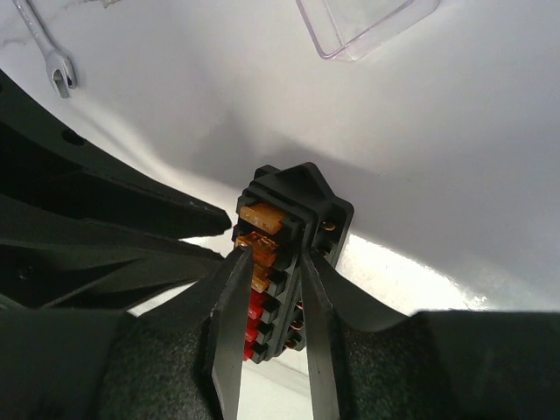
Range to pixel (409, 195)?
It's 13.7cm away.
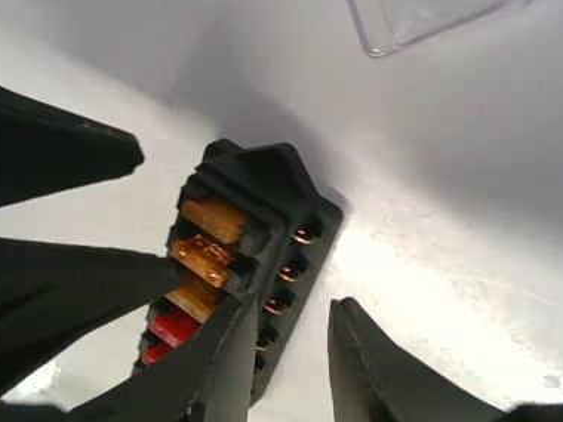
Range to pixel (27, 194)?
It's 18.7cm away.
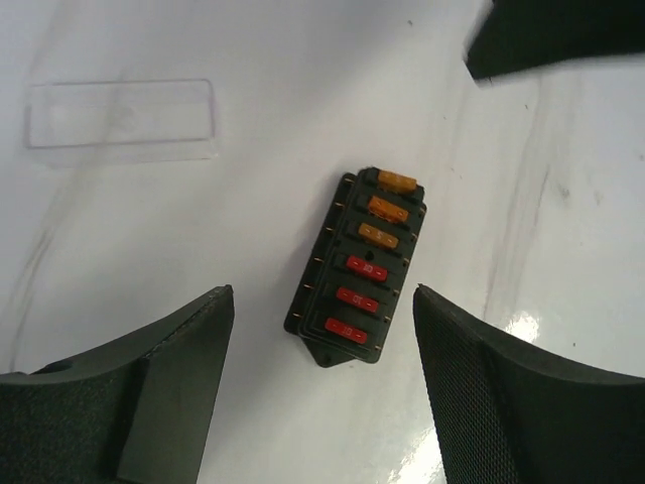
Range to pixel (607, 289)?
It's 23.3cm away.
